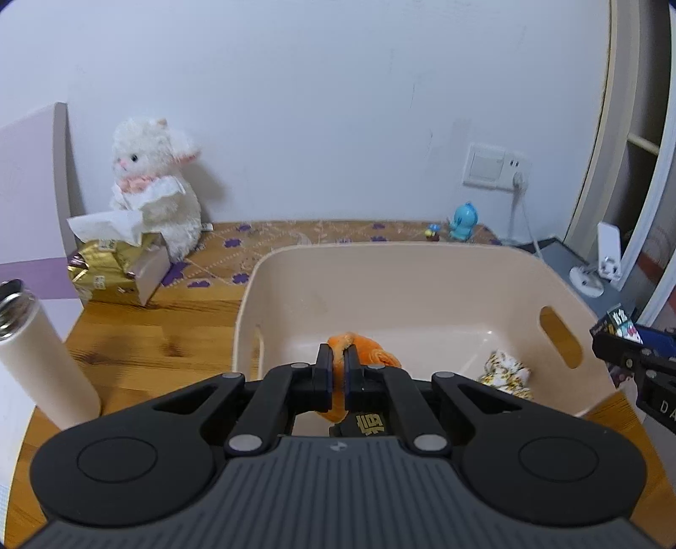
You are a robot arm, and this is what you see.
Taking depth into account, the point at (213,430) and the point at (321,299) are 24.6 centimeters apart.
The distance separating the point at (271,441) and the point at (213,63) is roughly 53.4 centimeters.
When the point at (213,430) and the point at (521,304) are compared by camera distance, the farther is the point at (521,304).
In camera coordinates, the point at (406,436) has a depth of 6.1 centimeters.
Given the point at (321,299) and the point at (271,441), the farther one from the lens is the point at (321,299).
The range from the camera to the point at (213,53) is 38.3 centimeters.
